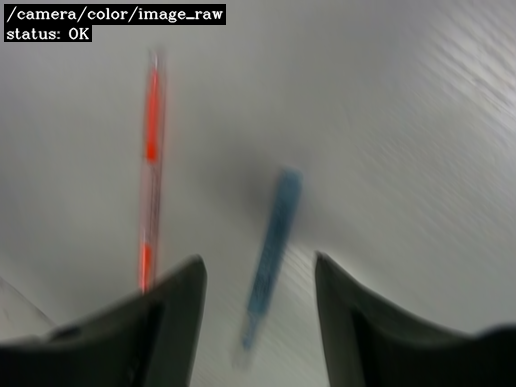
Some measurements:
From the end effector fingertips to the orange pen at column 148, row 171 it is 9 centimeters.
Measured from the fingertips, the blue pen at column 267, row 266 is 4 centimeters away.
